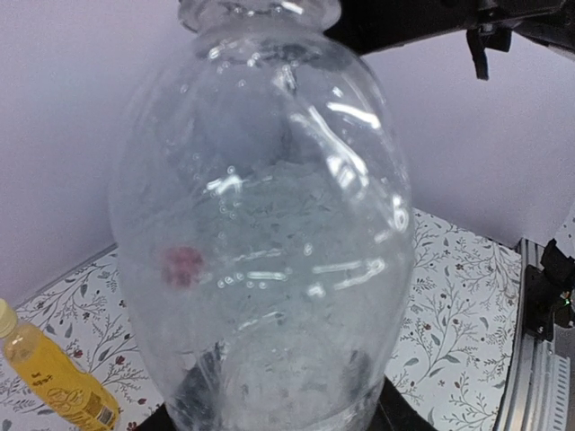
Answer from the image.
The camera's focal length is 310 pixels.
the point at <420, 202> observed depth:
75.6 centimeters
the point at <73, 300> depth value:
43.1 centimeters
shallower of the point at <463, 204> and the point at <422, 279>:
The point at <422, 279>
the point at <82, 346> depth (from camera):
36.4 centimeters
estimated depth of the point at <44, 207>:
42.5 centimeters
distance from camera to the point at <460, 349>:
38.3 centimeters
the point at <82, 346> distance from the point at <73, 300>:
10.3 centimeters
